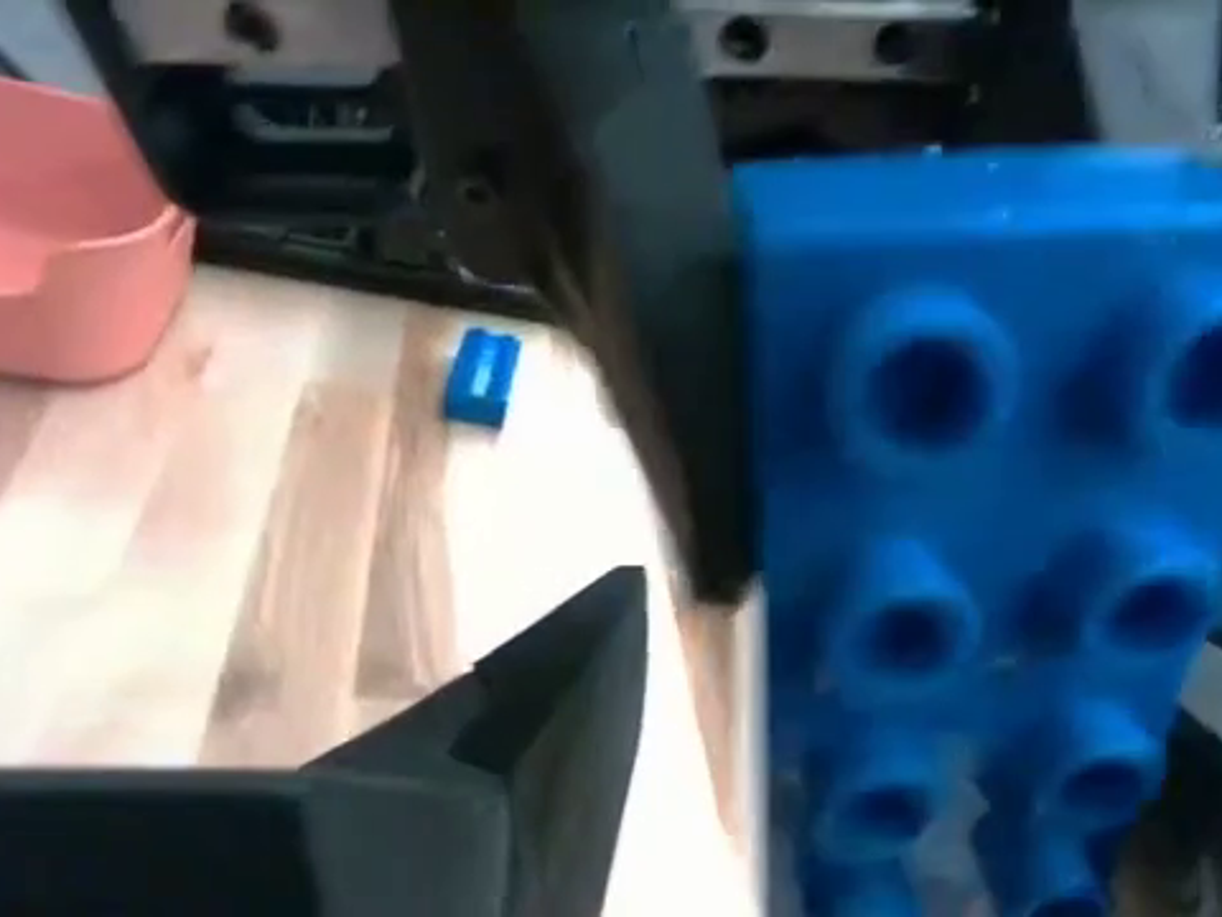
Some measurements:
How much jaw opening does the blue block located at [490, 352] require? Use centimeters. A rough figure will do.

3

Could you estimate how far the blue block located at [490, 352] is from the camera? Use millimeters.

456

